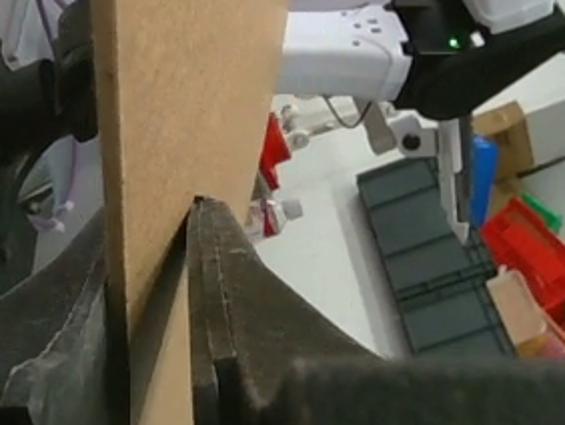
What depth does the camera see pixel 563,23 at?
56.4cm
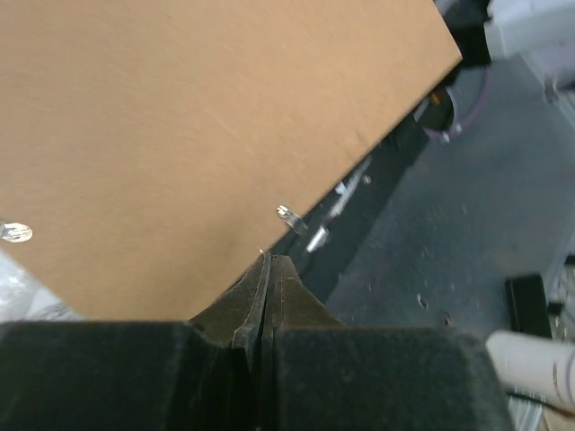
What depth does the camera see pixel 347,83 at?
21.9cm
